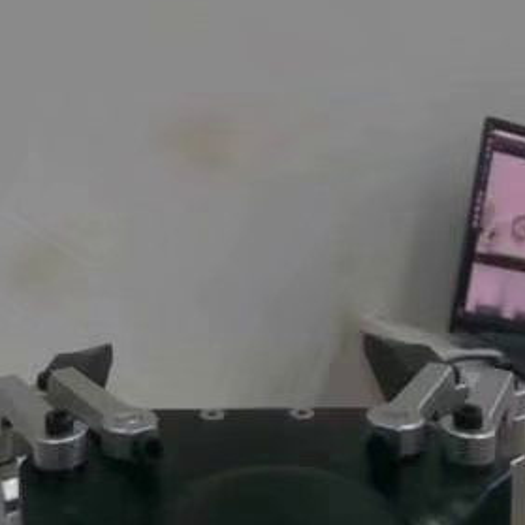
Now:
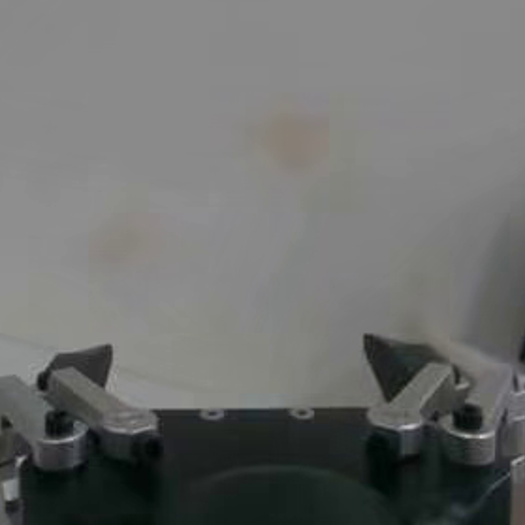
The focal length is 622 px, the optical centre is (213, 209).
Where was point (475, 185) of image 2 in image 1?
[391, 164]
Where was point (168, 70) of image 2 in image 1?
[68, 83]
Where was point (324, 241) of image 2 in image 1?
[248, 237]
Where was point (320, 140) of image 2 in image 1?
[232, 136]
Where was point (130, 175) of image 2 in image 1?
[42, 194]
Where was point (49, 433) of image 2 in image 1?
on the gripper
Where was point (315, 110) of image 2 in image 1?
[223, 107]
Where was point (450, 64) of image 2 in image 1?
[353, 47]
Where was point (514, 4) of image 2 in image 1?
out of view
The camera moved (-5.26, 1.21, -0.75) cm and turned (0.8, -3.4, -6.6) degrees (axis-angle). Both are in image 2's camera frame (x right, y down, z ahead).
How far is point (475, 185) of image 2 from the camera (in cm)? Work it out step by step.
In image 1: (391, 164)
Lens distortion: small
Corrected for the turn = (391, 164) rotated by (-0.8, 3.4, 6.6) degrees = (435, 195)
Parallax in x = 435 - 475 = -40 px
Pixels from centre = 435 - 213 = 222 px
Depth = (focal length · move right - pixels from centre · move ahead) / parallax = (622 · (-5.26) - 222 · (-0.75)) / (-40) = (-3271.72 - (-166.5)) / (-40) = -3105.22 / (-40) = 77.6 cm
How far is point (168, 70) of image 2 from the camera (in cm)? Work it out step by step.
In image 1: (68, 83)
Lens distortion: small
Corrected for the turn = (68, 83) rotated by (-0.8, 3.4, 6.6) degrees = (121, 80)
Parallax in x = 121 - 168 = -47 px
Pixels from centre = 121 - 213 = -92 px
Depth = (focal length · move right - pixels from centre · move ahead) / parallax = (622 · (-5.26) - (-92) · (-0.75)) / (-47) = (-3271.72 - 69) / (-47) = -3340.72 / (-47) = 71.1 cm
